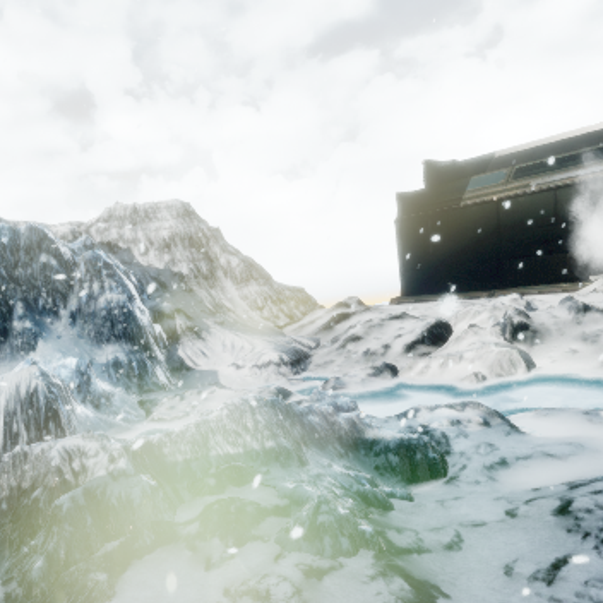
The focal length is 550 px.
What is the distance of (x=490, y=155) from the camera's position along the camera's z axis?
68.2ft

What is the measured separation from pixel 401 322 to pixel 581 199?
244 inches

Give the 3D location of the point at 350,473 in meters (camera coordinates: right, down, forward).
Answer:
(0.48, 1.77, 5.49)

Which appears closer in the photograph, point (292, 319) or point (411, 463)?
point (411, 463)

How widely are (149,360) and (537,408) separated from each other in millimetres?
8572

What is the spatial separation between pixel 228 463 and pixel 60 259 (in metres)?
12.6

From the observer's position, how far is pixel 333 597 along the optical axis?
3.38m

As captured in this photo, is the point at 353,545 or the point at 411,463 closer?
the point at 353,545

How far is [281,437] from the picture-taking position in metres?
5.45

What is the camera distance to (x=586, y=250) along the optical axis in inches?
628

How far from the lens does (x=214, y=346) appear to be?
14688 millimetres

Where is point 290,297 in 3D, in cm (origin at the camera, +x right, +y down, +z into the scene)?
(-48, -4, 1928)

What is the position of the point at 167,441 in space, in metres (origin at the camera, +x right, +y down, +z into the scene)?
(-1.33, 1.39, 5.15)

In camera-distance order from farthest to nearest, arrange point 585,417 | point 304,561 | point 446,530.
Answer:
point 585,417 → point 446,530 → point 304,561

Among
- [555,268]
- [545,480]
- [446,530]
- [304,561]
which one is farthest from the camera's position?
[555,268]

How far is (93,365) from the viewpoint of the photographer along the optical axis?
12.1m

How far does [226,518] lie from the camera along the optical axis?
4.20 m

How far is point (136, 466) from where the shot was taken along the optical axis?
4.68 m

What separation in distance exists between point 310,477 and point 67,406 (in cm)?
574

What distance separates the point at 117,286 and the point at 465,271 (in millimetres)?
10853

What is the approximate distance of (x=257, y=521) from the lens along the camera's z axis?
419cm

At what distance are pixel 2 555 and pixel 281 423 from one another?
9.51 feet

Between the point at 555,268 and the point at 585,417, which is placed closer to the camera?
the point at 585,417
